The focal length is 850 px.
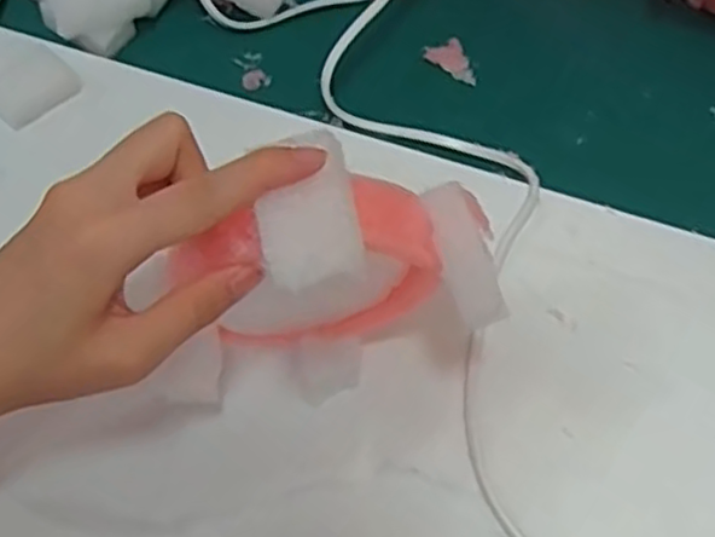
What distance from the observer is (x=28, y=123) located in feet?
1.370

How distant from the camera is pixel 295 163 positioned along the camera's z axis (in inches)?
10.12

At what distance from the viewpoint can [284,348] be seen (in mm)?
358

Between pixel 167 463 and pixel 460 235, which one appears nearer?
pixel 460 235

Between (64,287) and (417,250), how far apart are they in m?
0.121

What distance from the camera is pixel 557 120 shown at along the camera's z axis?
45.5cm

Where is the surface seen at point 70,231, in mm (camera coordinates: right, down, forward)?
(-87, -11, 255)

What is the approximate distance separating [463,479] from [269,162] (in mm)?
167

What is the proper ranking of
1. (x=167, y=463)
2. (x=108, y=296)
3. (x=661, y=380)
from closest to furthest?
1. (x=108, y=296)
2. (x=167, y=463)
3. (x=661, y=380)

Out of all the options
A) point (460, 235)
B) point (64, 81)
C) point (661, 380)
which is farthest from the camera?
point (64, 81)

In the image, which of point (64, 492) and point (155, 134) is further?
point (64, 492)

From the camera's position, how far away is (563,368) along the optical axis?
37.6cm

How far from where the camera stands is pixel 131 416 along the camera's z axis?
1.131ft

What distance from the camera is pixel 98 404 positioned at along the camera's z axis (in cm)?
34.8

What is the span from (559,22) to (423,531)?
0.963 ft

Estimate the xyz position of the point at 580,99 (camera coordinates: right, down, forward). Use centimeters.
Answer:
(12.0, -9.1, 46.0)

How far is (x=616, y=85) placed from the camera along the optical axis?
1.528ft

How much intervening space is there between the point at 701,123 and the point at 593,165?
0.214 ft

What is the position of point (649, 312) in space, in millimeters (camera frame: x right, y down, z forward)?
(133, 20, 391)

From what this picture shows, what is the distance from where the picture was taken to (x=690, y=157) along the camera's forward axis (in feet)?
1.474

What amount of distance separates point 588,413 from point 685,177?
15.1 centimetres

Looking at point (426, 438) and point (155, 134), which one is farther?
point (426, 438)

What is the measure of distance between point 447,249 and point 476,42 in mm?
203
